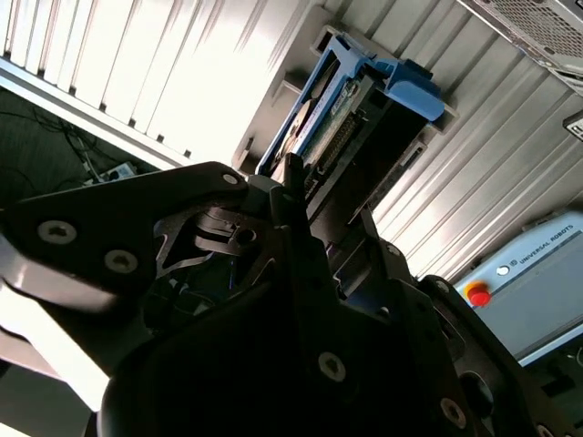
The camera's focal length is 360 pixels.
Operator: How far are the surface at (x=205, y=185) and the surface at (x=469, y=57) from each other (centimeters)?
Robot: They're about 42.2 centimeters apart.
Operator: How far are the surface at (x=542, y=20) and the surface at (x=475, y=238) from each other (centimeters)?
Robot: They're about 32.7 centimeters apart.
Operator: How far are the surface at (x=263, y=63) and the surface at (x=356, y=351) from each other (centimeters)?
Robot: They're about 41.0 centimeters apart.
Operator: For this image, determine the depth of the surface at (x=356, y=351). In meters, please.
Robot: 0.076 meters.
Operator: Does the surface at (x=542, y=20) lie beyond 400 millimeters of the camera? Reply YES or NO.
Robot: NO
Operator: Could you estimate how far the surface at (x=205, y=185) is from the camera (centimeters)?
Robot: 10.3 centimeters.
